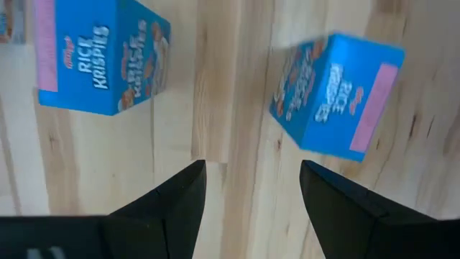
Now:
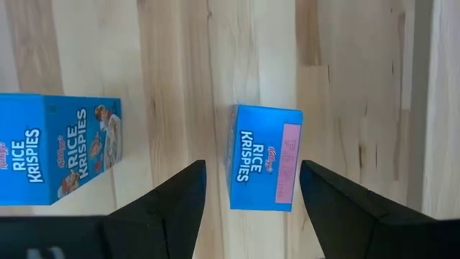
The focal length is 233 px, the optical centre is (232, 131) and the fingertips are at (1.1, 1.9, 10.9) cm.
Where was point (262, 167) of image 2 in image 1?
[345, 109]
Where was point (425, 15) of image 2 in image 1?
out of view
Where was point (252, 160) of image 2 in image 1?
[336, 100]
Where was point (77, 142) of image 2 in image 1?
[136, 55]
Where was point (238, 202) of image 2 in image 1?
[310, 142]
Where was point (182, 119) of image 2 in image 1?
[234, 55]
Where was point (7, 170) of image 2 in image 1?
[72, 70]
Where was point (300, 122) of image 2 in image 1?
[399, 65]
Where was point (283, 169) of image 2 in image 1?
[367, 114]
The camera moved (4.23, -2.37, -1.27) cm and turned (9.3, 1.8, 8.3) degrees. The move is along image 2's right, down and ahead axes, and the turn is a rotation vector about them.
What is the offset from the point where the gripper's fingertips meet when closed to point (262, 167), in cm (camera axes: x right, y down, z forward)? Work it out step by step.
Match in image 1: (345, 109)
Lens distortion: small
Corrected for the turn = (345, 109) rotated by (-9.3, -1.8, -8.3) degrees = (334, 132)
Parallax in x = 334 − 262 = 72 px
Pixels from centre = 334 − 232 = 102 px
Depth = (focal length × move right − pixels from centre × move ahead) / parallax = (233 × 4.23 − 102 × (-1.27)) / 72 = (985.59 − (-129.54)) / 72 = 1115.13 / 72 = 15.5 cm
Right of the camera = (x − centre x) × depth / focal length = (262 − 232) × 15.5 / 233 = 2.0 cm
Down from the camera = (y − centre y) × depth / focal length = (167 − 131) × 15.5 / 233 = 2.4 cm
Offset = (right, down, depth) − fingertips = (2.0, 2.4, 15.5) − (1.1, 1.9, 10.9) = (0.9, 0.5, 4.6) cm
Is that point where the fingertips would close? no
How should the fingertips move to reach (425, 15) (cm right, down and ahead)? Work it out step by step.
Match in image 1: out of view, so can't triangulate
Depth ≈ 12.9 cm
Right of the camera = (x − centre x) × depth / focal length = (425 − 232) × 12.9 / 233 = 10.7 cm
Down from the camera = (y − centre y) × depth / focal length = (15 − 131) × 12.9 / 233 = -6.4 cm
Offset = (right, down, depth) − fingertips = (10.7, -6.4, 12.9) − (1.1, 1.9, 10.9) = (9.6, -8.3, 2.0) cm
Is that point where the fingertips would close? no
